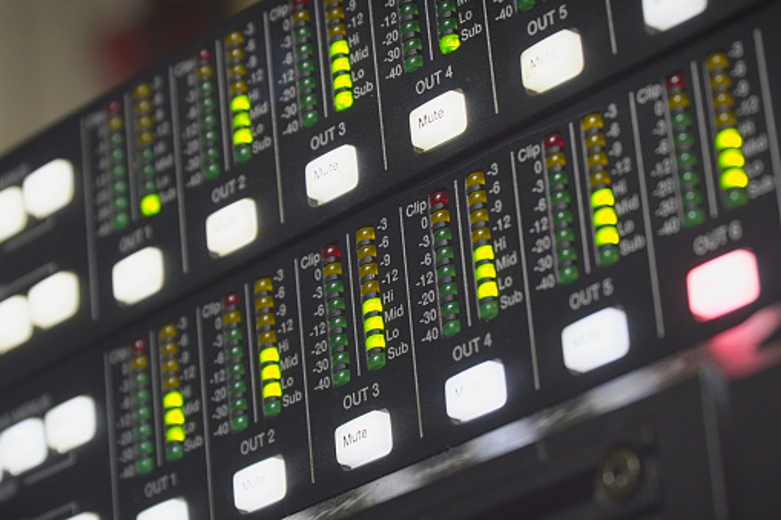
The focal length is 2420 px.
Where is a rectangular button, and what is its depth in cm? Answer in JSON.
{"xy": [723, 284], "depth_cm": 35.4}
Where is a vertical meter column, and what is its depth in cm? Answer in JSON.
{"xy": [737, 126], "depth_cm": 35.9}
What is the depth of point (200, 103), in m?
0.45
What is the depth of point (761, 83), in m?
0.36
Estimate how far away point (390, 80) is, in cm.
41.0
